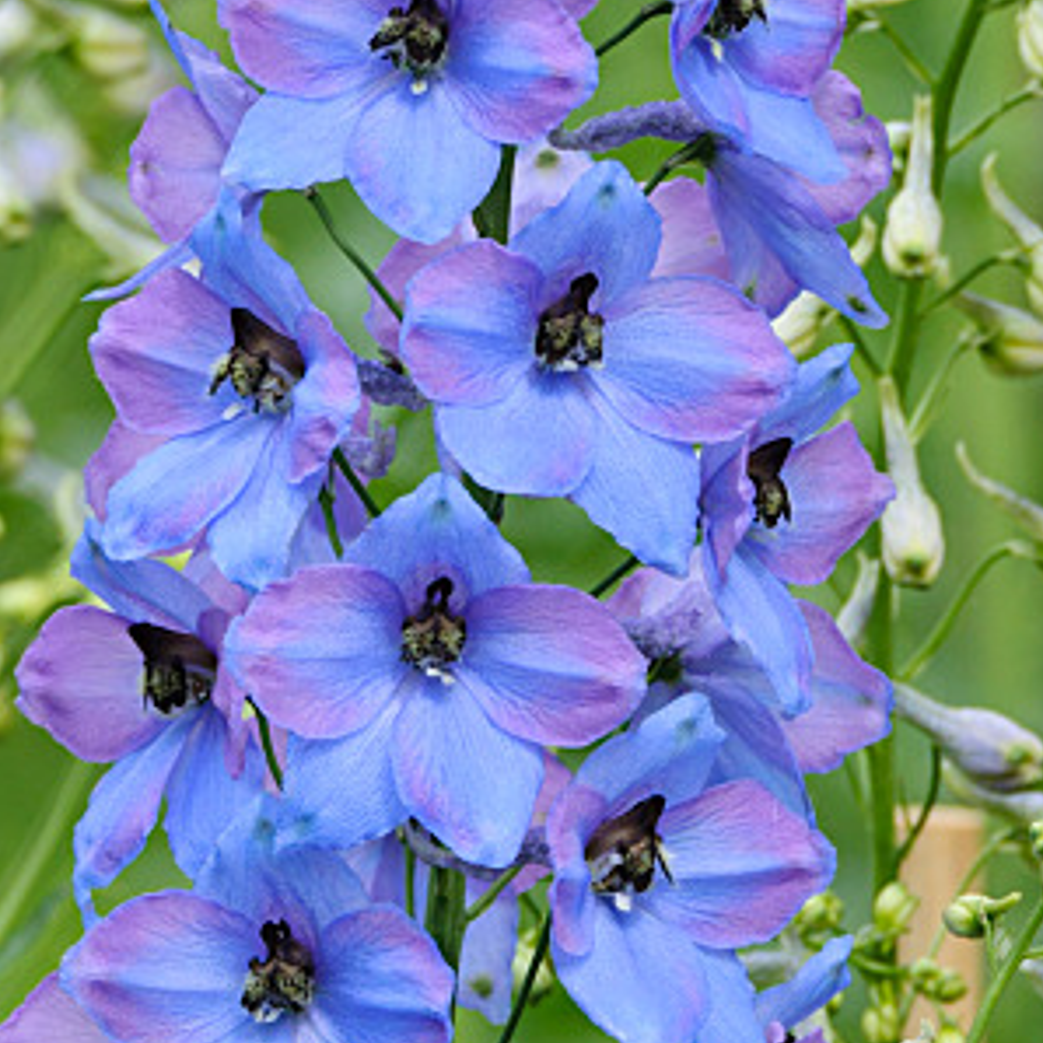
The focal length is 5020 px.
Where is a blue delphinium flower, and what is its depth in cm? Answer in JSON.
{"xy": [428, 677], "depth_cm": 65.4}
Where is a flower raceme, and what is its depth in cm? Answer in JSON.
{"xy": [498, 421], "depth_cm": 65.3}
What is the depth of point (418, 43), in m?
0.668
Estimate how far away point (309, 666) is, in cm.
64.9
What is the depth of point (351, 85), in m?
0.668
